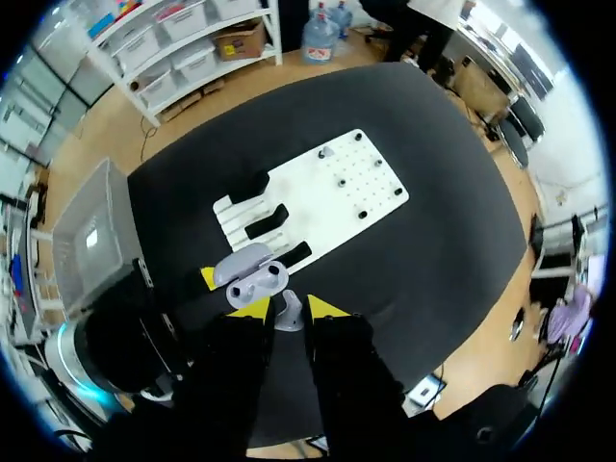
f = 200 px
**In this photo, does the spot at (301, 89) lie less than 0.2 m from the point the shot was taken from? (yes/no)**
No

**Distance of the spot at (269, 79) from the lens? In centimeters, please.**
129.1 cm

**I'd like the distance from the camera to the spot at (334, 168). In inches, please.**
12.7 in

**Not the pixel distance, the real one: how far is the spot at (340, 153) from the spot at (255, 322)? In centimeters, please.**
31.1 cm

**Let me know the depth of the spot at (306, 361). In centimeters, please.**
27.1 cm

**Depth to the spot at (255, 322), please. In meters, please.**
0.079 m

